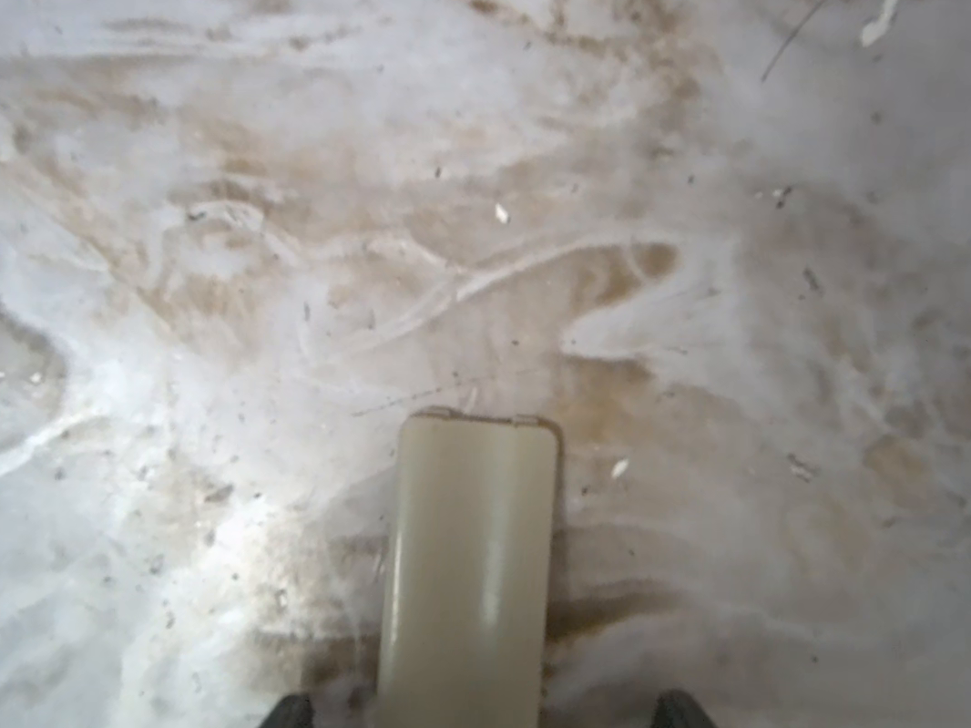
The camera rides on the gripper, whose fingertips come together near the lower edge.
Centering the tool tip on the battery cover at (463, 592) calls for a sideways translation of 2 millimetres left.
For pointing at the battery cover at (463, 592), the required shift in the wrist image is up.
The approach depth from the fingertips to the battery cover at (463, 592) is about 8 millimetres.
